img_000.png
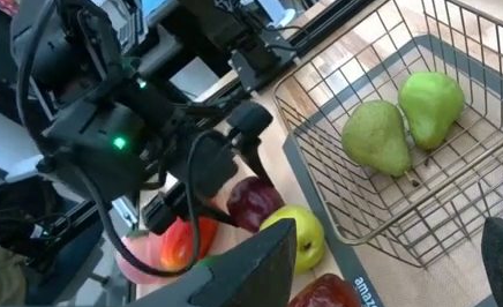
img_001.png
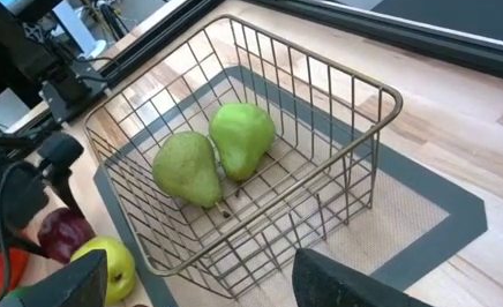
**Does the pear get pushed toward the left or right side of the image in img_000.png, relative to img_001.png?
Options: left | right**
right

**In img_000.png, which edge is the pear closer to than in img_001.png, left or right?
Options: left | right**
right

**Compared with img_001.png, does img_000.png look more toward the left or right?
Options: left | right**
left

